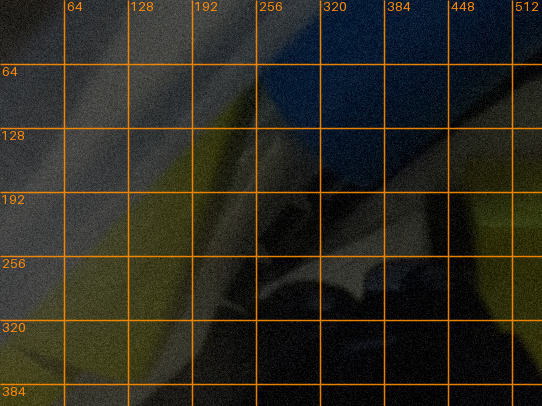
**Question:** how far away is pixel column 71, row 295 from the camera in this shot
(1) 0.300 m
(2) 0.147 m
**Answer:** 2

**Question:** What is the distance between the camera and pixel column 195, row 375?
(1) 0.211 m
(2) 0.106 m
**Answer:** 2

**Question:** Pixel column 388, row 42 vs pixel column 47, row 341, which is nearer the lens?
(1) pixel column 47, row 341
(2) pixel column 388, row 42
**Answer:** 2

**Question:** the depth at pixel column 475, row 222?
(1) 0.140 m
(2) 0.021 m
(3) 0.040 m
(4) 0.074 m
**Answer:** 1

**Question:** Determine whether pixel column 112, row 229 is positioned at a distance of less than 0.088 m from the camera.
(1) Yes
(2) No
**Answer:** 2

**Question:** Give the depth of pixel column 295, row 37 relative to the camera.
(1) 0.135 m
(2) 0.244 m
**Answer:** 1

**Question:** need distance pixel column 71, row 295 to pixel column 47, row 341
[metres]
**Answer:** 0.010 m

